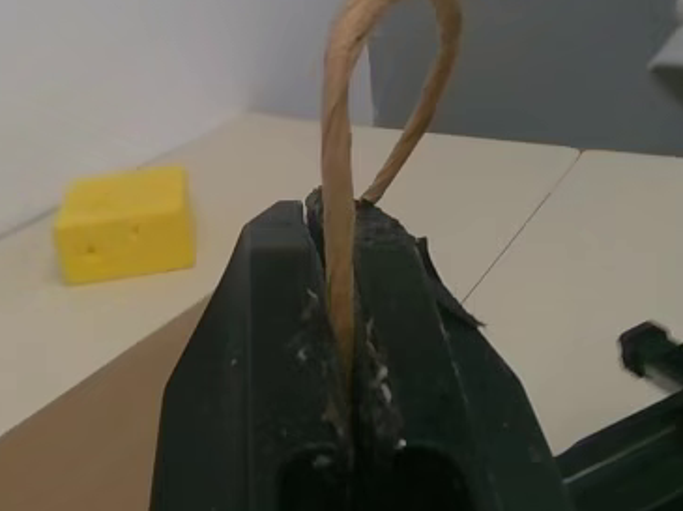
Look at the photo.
### the yellow block, width
Reply in plain English.
10.3 cm or so.

### What distance is the yellow block from the camera at? Reply in plain English.
54.1 cm, roughly.

